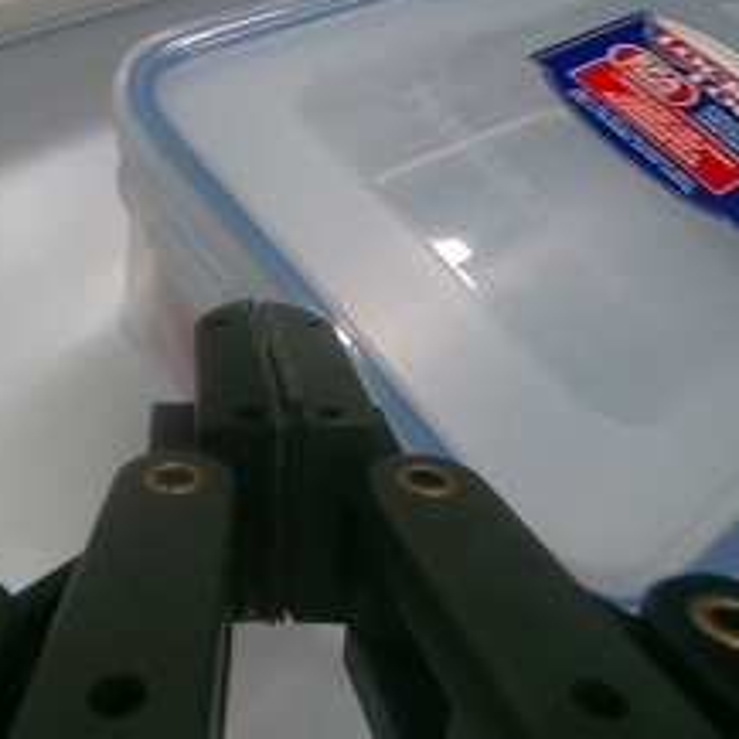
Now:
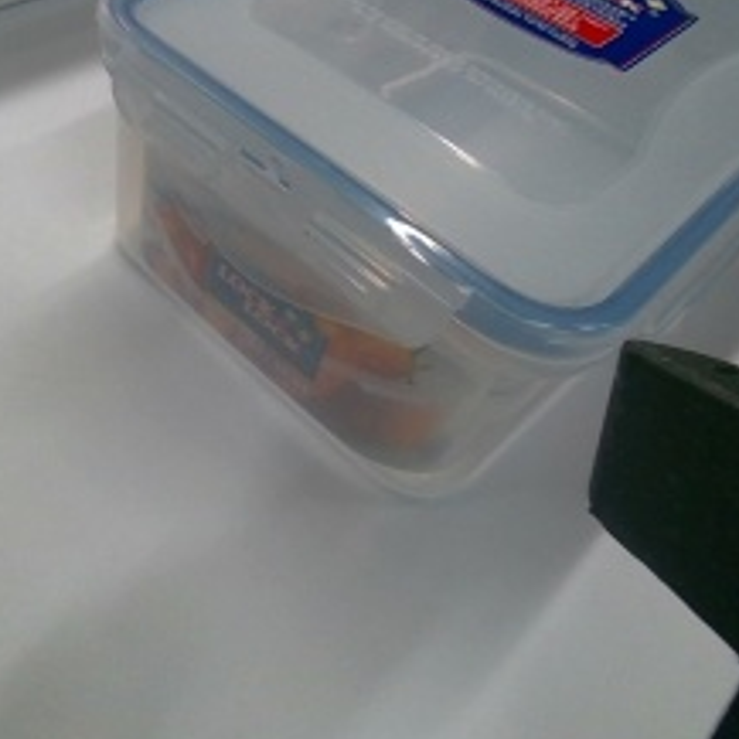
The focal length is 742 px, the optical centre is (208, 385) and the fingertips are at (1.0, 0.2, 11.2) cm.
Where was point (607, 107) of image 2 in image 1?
[715, 285]
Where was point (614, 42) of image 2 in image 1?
out of view
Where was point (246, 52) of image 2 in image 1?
[288, 163]
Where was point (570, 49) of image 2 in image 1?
[683, 194]
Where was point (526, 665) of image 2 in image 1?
out of view
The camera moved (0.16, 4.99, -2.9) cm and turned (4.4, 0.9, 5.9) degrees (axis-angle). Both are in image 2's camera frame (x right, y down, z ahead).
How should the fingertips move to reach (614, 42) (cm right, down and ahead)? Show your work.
Match in image 1: out of view, so can't triangulate
Depth ≈ 17.6 cm
Right of the camera ≈ 9.8 cm
Down from the camera ≈ -8.2 cm
Offset = (right, down, depth) − fingertips = (9.8, -8.2, 17.6) − (1.0, 0.2, 11.2) = (8.8, -8.4, 6.4) cm
Between the fingers? no
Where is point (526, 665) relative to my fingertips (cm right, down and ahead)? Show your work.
Match in image 1: out of view, so can't triangulate
Depth ≈ 14.8 cm
Right of the camera = (x − centre x) × depth ÷ focal length = (526 − 208) × 14.8 ÷ 742 = 6.3 cm
Down from the camera = (y − centre y) × depth ÷ focal length = (665 − 385) × 14.8 ÷ 742 = 5.6 cm
Offset = (right, down, depth) − fingertips = (6.3, 5.6, 14.8) − (1.0, 0.2, 11.2) = (5.3, 5.4, 3.6) cm
Between the fingers? no
